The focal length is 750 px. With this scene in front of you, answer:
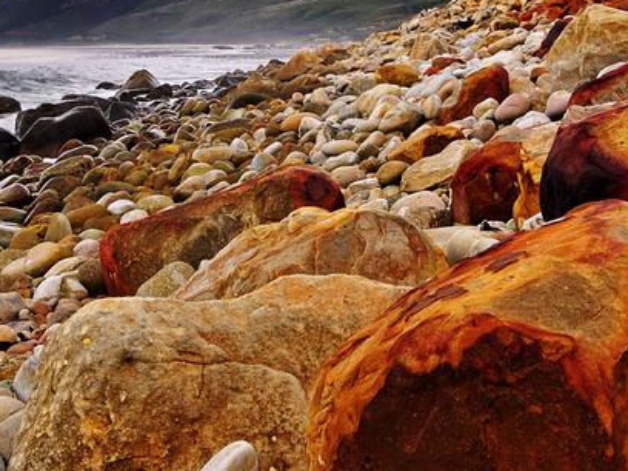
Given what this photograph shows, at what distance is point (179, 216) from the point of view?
5623 mm

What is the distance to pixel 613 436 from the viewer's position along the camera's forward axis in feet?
5.28

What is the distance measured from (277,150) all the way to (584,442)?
26.1ft

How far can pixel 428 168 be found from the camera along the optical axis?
19.3ft

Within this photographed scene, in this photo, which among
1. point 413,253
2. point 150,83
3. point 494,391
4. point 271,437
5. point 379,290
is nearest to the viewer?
point 494,391

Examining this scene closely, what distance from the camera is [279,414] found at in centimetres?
254

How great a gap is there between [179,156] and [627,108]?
8.04 meters

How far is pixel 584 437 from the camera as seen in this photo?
162 cm

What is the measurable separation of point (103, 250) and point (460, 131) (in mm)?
3044

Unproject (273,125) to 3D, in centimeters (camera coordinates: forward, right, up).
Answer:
(1106, -57, 163)

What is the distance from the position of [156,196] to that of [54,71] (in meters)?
32.6

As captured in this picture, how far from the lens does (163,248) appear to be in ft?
18.4

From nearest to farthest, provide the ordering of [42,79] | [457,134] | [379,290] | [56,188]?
[379,290] < [457,134] < [56,188] < [42,79]

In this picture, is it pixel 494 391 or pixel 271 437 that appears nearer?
pixel 494 391

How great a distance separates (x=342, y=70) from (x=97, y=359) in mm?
15364

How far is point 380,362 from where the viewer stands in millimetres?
1835

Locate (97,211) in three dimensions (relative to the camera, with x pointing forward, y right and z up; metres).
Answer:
(8.16, -2.21, 0.28)

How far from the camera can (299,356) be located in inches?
108

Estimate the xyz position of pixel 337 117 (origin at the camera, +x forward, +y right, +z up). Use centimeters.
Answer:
(979, 33, 155)

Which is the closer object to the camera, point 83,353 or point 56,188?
point 83,353

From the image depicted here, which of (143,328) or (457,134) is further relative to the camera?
(457,134)

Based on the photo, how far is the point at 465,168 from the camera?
190 inches

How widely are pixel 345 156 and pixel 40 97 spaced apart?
23.8 meters
